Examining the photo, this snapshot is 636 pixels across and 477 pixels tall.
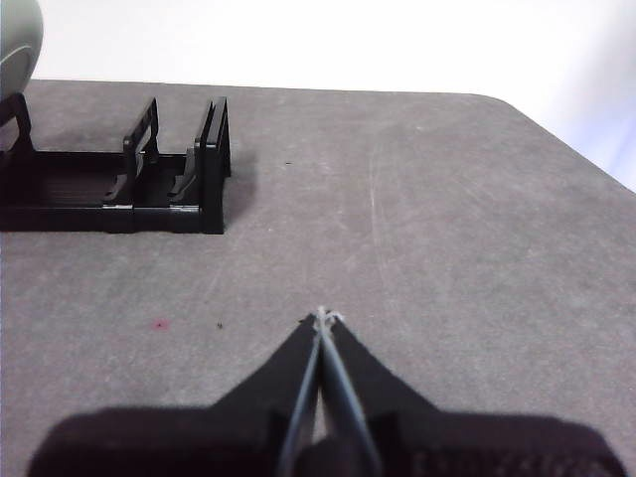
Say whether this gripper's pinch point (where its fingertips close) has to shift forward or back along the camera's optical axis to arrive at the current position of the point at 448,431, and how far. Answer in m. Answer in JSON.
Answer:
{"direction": "back", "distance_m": 0.078}

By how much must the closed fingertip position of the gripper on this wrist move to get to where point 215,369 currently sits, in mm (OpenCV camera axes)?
(-63, 50, 123)

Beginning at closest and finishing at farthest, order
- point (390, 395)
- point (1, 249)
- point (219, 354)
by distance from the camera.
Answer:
point (390, 395), point (219, 354), point (1, 249)

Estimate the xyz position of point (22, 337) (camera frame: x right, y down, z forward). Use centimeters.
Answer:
(-17.8, 5.9, 26.4)

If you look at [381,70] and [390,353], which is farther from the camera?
[381,70]

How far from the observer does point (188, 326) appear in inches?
11.11

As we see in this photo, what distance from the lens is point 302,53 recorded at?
27.21 inches

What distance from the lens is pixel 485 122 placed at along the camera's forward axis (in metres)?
0.650

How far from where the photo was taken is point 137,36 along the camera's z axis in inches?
25.55

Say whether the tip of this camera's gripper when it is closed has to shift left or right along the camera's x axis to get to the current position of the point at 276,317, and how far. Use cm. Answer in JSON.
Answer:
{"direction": "left", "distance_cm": 3.2}

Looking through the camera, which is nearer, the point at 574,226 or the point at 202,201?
the point at 202,201

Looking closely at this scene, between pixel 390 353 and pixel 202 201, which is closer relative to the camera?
pixel 390 353

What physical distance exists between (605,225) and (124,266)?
0.423 metres

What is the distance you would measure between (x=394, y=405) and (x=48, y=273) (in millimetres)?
308

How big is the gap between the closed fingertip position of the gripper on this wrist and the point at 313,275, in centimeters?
20.0

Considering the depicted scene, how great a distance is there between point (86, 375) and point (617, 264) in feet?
1.301

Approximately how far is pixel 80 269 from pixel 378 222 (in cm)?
23.9

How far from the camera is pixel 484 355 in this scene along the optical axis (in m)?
0.280

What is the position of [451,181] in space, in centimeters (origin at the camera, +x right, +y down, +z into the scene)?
(13.5, -6.0, 48.3)

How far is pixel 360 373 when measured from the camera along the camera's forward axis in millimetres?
93

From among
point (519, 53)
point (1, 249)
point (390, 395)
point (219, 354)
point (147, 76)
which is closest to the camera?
point (390, 395)

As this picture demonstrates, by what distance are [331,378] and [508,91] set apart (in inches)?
30.94

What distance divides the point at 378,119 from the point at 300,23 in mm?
193

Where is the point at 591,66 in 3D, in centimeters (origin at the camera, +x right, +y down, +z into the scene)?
(45.2, -29.1, 76.4)

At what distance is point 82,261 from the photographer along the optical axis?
325 mm

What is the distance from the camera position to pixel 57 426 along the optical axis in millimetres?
218

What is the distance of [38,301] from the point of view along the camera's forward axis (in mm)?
289
